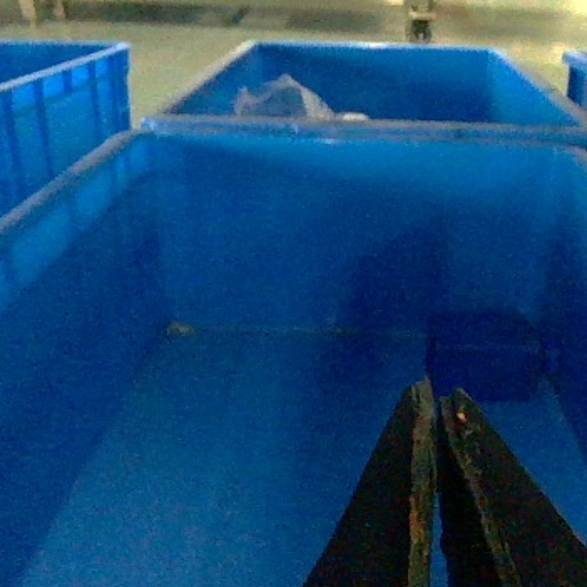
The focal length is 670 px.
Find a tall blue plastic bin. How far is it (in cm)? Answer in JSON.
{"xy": [514, 104], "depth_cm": 76.1}
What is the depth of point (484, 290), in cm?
50.9
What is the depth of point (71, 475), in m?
0.38
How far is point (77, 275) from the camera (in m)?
0.37
